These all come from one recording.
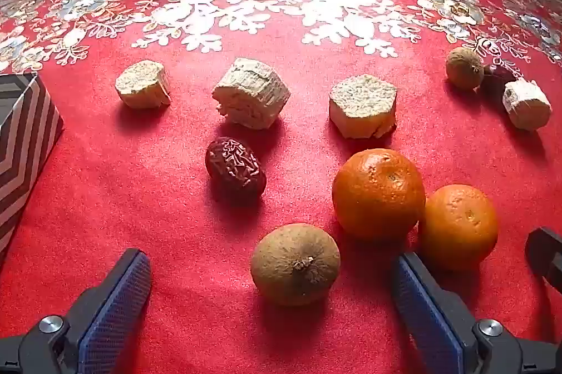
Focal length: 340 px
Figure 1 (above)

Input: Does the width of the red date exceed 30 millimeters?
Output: no
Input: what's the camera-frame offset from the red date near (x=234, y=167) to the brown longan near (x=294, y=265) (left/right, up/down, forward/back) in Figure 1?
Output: right: 20 millimeters, down: 28 millimeters, back: 31 millimeters
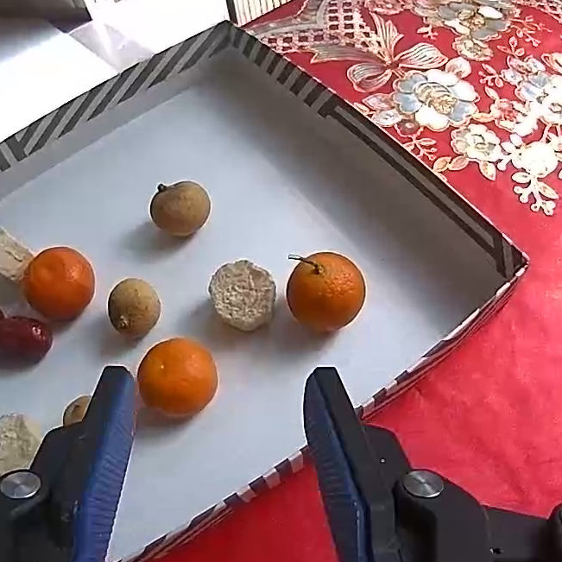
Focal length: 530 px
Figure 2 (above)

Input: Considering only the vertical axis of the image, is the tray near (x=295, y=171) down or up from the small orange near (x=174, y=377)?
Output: up
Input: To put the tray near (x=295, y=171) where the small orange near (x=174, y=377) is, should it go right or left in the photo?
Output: left
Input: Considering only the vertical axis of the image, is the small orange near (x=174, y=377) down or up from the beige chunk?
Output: down
